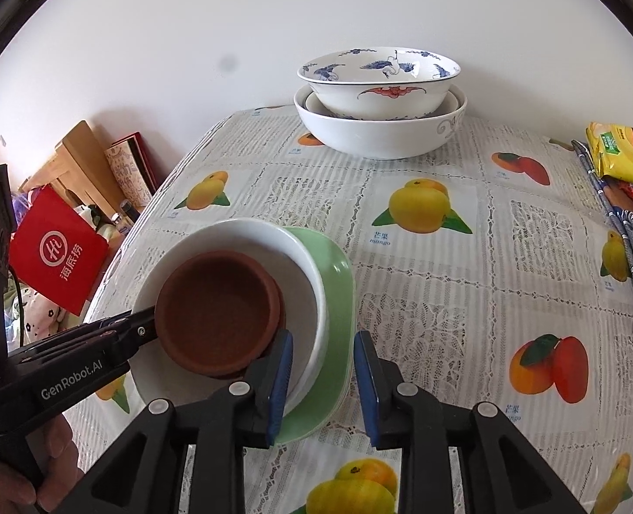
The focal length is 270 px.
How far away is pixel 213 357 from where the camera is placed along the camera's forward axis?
126 millimetres

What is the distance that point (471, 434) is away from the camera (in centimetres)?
5.5

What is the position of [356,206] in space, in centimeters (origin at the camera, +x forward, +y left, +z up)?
(24.1, -3.6, 4.6)

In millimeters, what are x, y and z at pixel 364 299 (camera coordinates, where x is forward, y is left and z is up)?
(192, -35, -31)

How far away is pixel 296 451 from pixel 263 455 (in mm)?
24

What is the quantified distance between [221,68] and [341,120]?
1.114ft

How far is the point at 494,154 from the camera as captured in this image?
259mm

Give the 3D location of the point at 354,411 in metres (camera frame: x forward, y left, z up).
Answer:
(0.149, -0.024, -0.098)

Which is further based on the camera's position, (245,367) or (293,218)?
(293,218)

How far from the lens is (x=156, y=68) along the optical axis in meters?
0.382

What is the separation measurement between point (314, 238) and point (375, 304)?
0.064m

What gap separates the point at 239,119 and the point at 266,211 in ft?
0.871

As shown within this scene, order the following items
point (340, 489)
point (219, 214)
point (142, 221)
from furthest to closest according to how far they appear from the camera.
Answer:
point (142, 221), point (219, 214), point (340, 489)

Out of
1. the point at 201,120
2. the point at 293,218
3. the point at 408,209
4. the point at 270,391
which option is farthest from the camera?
the point at 201,120

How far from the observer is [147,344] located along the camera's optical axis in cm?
12.8

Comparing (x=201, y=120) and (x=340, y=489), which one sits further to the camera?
(x=201, y=120)

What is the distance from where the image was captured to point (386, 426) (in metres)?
0.062

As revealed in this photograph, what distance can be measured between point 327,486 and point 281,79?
1.691ft

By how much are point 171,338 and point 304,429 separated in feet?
0.279

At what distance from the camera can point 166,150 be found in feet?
1.855

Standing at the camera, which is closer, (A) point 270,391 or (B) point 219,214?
(A) point 270,391

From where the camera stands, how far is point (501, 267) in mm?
181

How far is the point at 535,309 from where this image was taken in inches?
6.11
